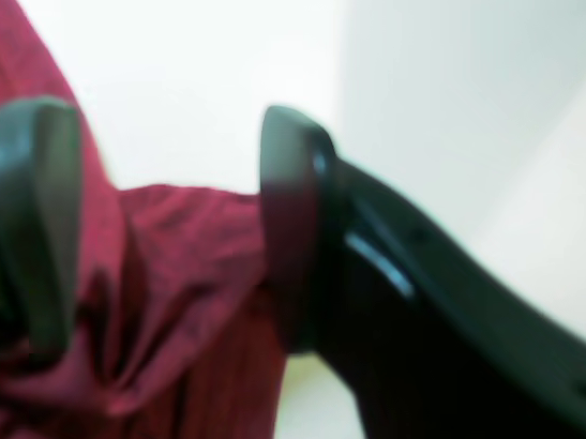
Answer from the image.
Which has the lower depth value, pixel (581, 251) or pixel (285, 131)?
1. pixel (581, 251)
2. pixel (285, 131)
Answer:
2.
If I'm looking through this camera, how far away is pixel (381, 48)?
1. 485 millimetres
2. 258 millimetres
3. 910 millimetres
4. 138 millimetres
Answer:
2.
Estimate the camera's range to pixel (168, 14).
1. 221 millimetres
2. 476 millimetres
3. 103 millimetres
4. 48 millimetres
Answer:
1.
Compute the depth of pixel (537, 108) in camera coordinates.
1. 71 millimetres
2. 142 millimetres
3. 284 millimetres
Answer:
3.
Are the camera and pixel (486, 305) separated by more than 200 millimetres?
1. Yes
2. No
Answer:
2.
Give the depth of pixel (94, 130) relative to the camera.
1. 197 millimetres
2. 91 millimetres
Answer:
1.
